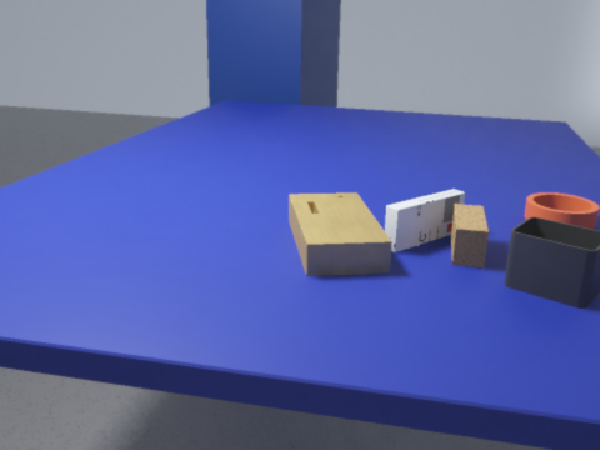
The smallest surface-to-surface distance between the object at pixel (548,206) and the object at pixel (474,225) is 110 mm.
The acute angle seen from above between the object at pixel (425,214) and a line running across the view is 38°.
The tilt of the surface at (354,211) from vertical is 90°.
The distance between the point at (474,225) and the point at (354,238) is 135 mm.
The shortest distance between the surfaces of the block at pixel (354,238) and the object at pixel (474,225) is 74 mm.
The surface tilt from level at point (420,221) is 90°.
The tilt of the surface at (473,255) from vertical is 0°.
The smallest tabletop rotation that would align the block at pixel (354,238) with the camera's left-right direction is 83°.
